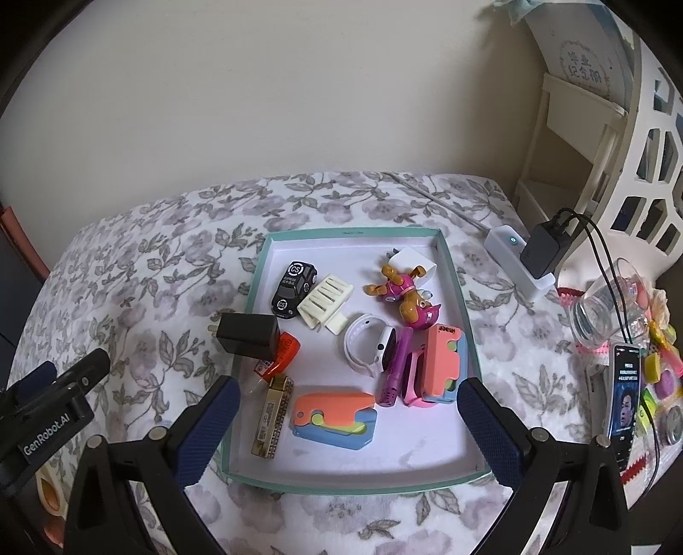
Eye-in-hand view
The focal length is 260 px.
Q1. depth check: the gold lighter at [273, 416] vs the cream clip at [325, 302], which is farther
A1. The cream clip

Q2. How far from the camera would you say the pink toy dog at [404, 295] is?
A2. 0.266 m

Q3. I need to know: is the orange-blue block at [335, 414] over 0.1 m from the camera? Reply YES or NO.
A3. YES

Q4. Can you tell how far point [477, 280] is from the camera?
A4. 0.310 m

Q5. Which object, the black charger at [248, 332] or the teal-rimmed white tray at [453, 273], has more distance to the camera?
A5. The teal-rimmed white tray

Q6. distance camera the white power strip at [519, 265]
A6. 0.289 m

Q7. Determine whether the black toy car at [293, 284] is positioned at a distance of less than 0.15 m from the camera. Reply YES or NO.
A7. NO

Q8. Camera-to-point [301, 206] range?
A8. 0.415 m

